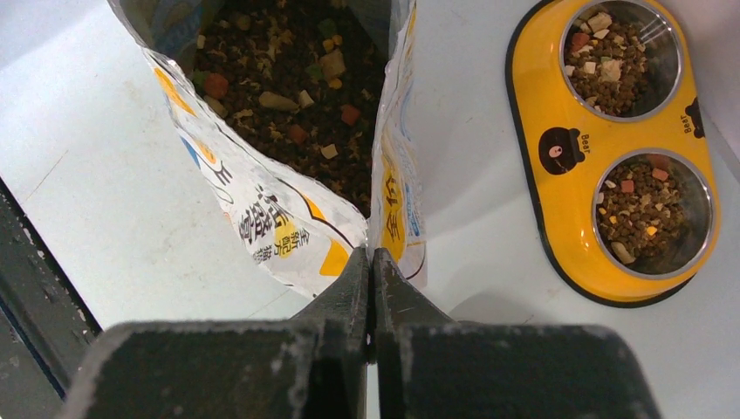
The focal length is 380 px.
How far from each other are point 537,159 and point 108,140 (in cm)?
47.6

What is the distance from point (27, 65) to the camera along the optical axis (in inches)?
15.99

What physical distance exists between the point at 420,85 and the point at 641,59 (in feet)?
0.827

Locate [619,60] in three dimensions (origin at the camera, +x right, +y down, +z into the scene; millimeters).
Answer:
(271, -165, 409)

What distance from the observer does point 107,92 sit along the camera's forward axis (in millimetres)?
410

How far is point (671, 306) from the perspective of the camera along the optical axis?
0.438m

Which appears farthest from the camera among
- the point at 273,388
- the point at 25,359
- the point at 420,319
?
the point at 25,359

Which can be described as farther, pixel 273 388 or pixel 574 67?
pixel 574 67

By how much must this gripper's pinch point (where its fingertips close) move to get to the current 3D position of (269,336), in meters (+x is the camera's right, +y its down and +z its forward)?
(-0.009, -0.006, -0.115)

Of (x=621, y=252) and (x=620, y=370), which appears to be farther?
(x=621, y=252)

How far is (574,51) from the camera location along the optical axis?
0.417m

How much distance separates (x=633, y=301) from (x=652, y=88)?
0.244 metres

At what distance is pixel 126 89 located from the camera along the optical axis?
412 mm

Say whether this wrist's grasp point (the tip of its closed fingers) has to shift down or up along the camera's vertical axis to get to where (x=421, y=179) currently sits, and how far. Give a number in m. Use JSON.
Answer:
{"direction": "up", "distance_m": 0.053}

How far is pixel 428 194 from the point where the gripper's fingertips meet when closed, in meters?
0.287

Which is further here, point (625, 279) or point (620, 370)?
point (625, 279)

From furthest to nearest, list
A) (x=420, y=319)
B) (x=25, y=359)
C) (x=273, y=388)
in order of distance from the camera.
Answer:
(x=25, y=359), (x=420, y=319), (x=273, y=388)

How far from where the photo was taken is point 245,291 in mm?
410

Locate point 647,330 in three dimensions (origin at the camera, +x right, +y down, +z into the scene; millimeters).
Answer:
(322, 141, 435)

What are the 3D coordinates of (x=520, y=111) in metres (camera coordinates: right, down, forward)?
(0.170, -0.114, 0.433)

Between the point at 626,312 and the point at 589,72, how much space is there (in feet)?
0.913

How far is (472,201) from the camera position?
43.0cm

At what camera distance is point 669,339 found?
0.436 m

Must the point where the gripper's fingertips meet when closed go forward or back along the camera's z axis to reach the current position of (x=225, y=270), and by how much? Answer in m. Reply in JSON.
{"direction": "forward", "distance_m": 0.260}

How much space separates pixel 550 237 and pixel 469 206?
97mm

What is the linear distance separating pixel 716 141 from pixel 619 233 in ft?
0.655

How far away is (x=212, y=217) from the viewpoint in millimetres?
411
